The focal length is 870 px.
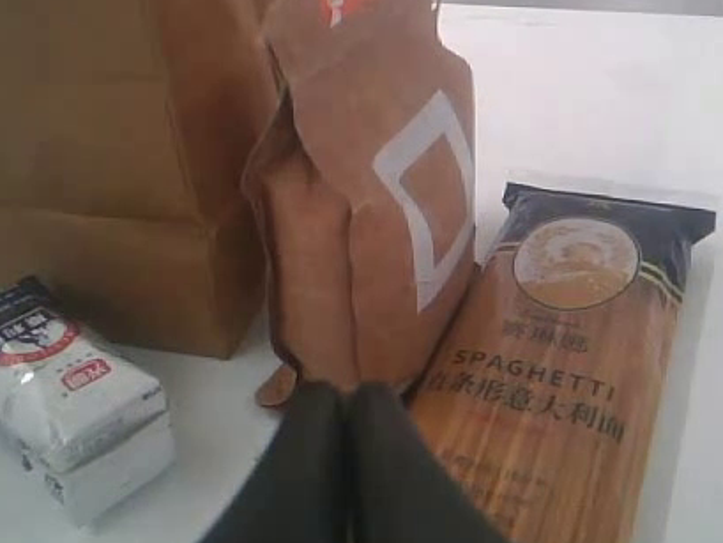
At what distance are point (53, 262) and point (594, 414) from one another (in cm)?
23.3

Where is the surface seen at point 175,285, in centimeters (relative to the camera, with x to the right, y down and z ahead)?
(-8.0, 0.6, 37.2)

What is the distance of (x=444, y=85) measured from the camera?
356mm

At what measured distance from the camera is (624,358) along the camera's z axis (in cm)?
34.3

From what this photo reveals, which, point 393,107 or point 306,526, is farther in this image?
point 393,107

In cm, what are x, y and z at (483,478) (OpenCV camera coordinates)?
(4.1, 6.9, 30.0)

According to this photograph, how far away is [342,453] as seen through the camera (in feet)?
0.346

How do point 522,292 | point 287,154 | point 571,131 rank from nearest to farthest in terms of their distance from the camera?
1. point 287,154
2. point 522,292
3. point 571,131

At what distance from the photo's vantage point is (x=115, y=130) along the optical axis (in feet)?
1.076

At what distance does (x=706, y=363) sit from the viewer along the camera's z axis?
37.7 cm

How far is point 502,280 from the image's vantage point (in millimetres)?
385

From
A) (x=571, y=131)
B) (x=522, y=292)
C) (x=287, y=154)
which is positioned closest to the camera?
(x=287, y=154)

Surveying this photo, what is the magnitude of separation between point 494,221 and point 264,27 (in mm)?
236

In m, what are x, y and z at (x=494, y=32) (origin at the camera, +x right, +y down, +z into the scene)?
(0.107, -0.193, 0.700)

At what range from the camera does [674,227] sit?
16.24 inches

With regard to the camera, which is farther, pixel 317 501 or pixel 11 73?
pixel 11 73

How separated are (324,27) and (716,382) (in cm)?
21.8

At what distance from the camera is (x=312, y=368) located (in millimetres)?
345

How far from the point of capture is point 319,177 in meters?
0.305

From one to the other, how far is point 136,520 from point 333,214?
0.134m

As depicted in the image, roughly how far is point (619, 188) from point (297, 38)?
0.273 metres
